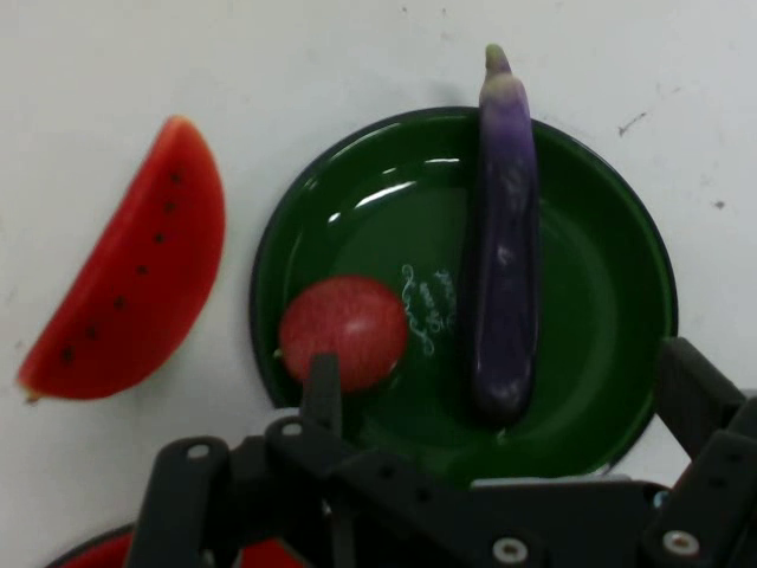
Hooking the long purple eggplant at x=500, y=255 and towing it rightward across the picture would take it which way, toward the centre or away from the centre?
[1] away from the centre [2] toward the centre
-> [1]
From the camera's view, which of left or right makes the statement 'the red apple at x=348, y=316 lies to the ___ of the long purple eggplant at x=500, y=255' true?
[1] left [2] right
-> [1]
